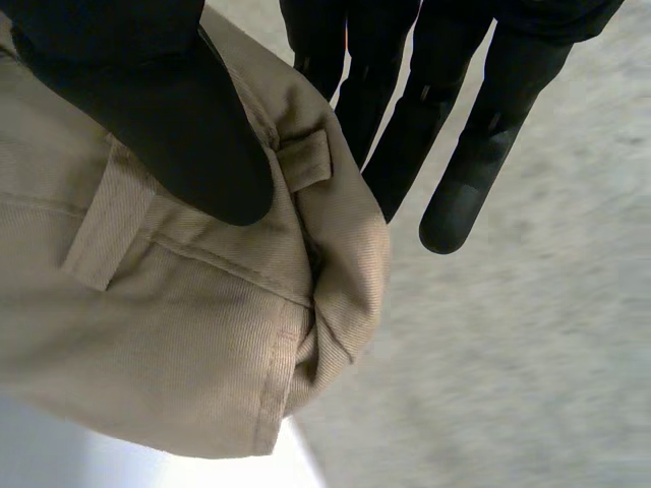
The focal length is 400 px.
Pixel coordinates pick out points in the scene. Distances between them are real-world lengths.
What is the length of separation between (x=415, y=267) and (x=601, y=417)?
0.273 m

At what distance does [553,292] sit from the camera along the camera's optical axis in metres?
0.495

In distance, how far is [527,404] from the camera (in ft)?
1.584

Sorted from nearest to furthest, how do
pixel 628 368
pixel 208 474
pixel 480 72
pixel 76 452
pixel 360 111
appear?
pixel 360 111
pixel 76 452
pixel 208 474
pixel 628 368
pixel 480 72

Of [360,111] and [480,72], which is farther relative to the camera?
[480,72]

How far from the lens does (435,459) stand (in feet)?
1.638

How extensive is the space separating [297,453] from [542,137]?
524 millimetres

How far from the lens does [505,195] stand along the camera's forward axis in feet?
1.736

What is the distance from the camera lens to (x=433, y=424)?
0.506m

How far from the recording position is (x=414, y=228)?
1.814 feet

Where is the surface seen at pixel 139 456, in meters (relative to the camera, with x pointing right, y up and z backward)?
(-0.135, -0.160, -0.293)

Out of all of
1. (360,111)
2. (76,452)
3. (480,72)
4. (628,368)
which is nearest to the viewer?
(360,111)

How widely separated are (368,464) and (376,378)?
10.9 centimetres

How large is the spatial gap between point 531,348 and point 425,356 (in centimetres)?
12.8

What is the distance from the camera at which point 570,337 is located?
0.482 m

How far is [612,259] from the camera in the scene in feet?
1.589

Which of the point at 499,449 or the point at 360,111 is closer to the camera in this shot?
the point at 360,111

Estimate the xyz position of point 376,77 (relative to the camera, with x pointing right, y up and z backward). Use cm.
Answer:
(2.0, 6.0, -14.8)

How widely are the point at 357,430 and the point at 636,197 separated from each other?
0.459 m

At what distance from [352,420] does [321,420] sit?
0.138 feet

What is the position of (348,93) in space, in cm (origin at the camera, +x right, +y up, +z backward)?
(1.0, 5.6, -15.1)

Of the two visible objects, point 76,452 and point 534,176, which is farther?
point 534,176

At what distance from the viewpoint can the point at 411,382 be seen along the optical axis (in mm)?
521
